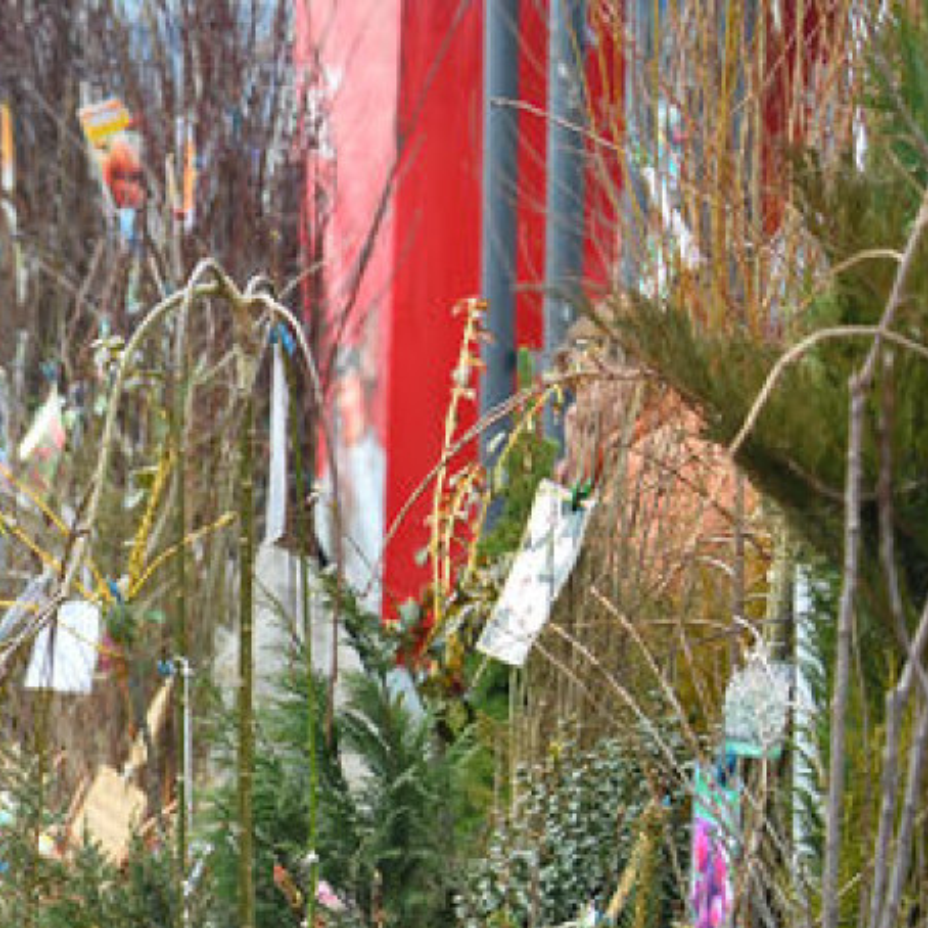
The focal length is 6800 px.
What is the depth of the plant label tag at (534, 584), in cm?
881.2
